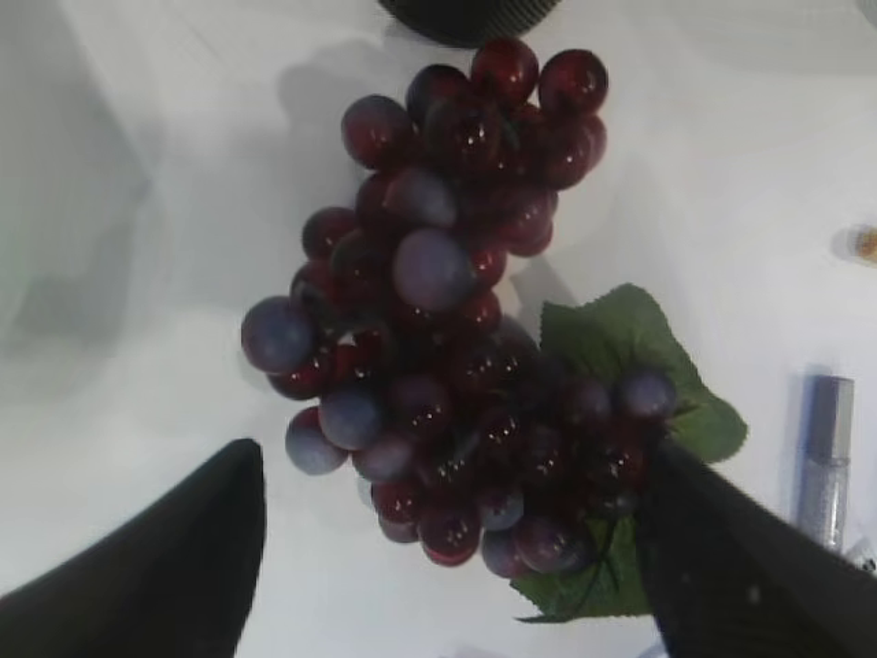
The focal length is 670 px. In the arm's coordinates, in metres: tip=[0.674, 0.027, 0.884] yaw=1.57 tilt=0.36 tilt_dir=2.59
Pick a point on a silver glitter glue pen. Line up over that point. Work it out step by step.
Silver glitter glue pen: pixel (820, 506)
Where the gripper would land: (409, 414)
Offset right in the picture ≈ 0.165 m
Offset up in the picture ≈ -0.053 m
Picture right, in the arm's axes = (cos(yaw), sin(yaw)) = (cos(1.57), sin(1.57)) = (0.001, 1.000)
Picture up, in the arm's axes = (-sin(yaw), cos(yaw)) = (-1.000, 0.001)
Move = offset right × picture right + offset up × picture up = 0.165 × (0.001, 1.000) + (-0.053) × (-1.000, 0.001) = (0.053, 0.165) m
New position = tip + move = (0.674, 0.027) + (0.053, 0.165) = (0.727, 0.192) m
Length of the move = √(0.053² + 0.165²) = 0.173 m
Already lined up (within 0.02 m)? 0.173 ≥ 0.02, so no
